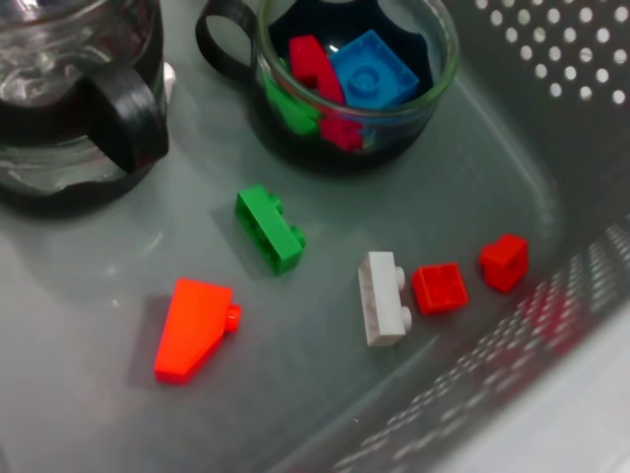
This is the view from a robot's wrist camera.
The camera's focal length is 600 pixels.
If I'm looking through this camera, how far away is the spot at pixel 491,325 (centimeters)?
20.9cm
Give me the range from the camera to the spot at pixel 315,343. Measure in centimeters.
20.5cm
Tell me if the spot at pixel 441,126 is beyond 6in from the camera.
yes
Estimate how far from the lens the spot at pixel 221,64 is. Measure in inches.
9.3in
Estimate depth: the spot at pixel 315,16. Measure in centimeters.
23.3cm
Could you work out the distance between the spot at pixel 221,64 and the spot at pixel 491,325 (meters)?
0.141m
